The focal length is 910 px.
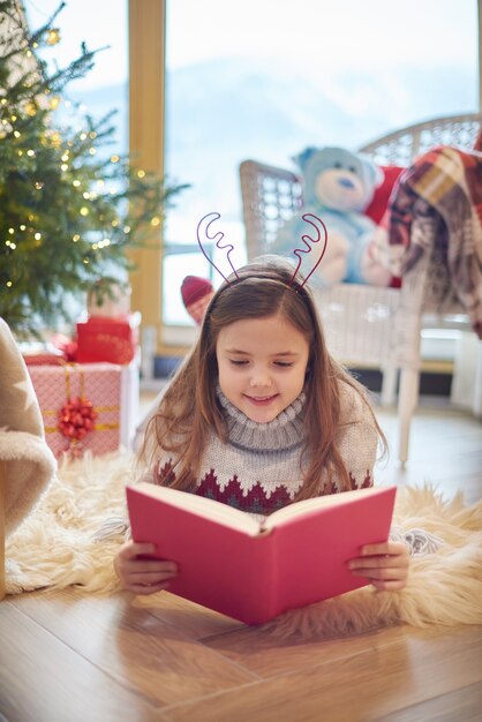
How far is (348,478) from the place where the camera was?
4.23 ft

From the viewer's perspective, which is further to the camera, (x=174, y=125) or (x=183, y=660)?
(x=174, y=125)

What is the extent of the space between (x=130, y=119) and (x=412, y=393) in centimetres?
155

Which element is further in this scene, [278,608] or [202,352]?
[202,352]

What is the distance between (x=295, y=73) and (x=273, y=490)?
7.27 ft

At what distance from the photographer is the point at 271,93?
3.21m

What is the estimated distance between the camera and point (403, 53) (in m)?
3.09

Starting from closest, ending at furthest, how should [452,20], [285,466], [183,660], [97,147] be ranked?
[183,660] → [285,466] → [97,147] → [452,20]

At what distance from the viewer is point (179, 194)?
2.29 m

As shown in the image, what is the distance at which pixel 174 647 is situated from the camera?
109cm

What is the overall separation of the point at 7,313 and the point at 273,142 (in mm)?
1473

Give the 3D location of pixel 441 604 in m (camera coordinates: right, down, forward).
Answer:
(0.27, 0.33, 1.21)

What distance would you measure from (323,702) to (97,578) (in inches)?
16.9

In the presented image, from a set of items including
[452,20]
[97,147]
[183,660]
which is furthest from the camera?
[452,20]

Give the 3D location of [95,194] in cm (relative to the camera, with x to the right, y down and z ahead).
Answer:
(-34, -39, 212)

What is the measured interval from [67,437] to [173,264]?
1412 mm

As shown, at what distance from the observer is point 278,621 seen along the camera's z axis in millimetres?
1166

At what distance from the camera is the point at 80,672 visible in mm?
1013

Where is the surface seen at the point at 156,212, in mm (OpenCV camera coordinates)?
(-211, -368, 2262)

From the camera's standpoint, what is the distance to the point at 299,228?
2273 millimetres

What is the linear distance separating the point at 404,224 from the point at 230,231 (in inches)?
53.5

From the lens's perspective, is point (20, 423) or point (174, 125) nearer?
point (20, 423)

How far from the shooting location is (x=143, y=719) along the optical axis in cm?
91
